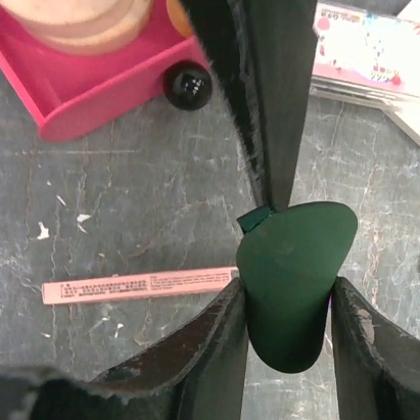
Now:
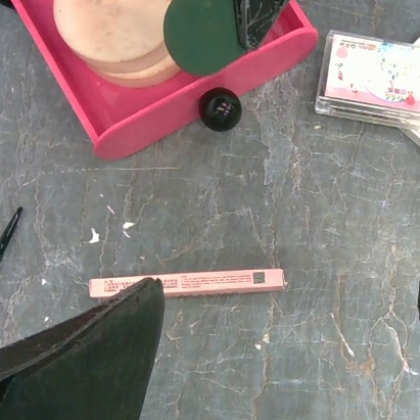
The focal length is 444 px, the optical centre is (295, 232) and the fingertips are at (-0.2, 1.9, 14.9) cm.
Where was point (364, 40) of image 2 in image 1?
[347, 10]
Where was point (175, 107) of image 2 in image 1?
[135, 83]
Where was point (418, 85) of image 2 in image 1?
[404, 63]
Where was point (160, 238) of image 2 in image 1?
[122, 232]
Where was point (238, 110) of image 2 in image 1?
[208, 86]
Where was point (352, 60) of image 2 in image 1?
[334, 33]
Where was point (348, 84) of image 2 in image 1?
[331, 60]
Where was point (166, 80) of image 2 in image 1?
[120, 48]
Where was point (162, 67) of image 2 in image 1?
[117, 33]
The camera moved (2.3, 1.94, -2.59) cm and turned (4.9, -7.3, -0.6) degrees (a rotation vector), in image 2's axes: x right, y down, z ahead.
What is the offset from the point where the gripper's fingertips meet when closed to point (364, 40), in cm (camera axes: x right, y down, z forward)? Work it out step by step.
Same point in image 1: (347, 10)
Lens distortion: small
With the camera's turn undone = (347, 10) rotated by (-4.9, 7.3, 0.6) degrees = (405, 52)
Disparity in x = 405 - 364 = 41 px
Pixels from centre = 405 - 295 = 110 px
Depth = (focal length * move right - pixels from centre * move ahead) / disparity = (444 * 2.3 - 110 * (-2.59)) / 41 = (1021.2 - (-284.9)) / 41 = 1306.1 / 41 = 31.9 cm
Right of the camera = (x - centre x) * depth / focal length = (364 - 295) * 31.9 / 444 = 5.0 cm
Down from the camera = (y - centre y) * depth / focal length = (40 - 232) * 31.9 / 444 = -13.8 cm
From the fingertips = (right, down, depth) - fingertips = (5.0, -13.8, 31.9) - (-0.2, 1.9, 14.9) = (5.2, -15.7, 17.0) cm
Between the fingers? no
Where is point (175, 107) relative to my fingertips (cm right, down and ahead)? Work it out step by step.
Same point in image 1: (135, 83)
Lens distortion: small
With the camera's turn undone = (135, 83) rotated by (-4.9, 7.3, 0.6) degrees = (201, 127)
Disparity in x = 201 - 175 = 26 px
Pixels from centre = 201 - 295 = -94 px
Depth = (focal length * move right - pixels from centre * move ahead) / disparity = (444 * 2.3 - (-94) * (-2.59)) / 26 = (1021.2 - 243.46) / 26 = 777.74 / 26 = 29.9 cm
Right of the camera = (x - centre x) * depth / focal length = (175 - 295) * 29.9 / 444 = -8.1 cm
Down from the camera = (y - centre y) * depth / focal length = (107 - 232) * 29.9 / 444 = -8.4 cm
From the fingertips = (right, down, depth) - fingertips = (-8.1, -8.4, 29.9) - (-0.2, 1.9, 14.9) = (-7.9, -10.3, 15.0) cm
Between the fingers? no
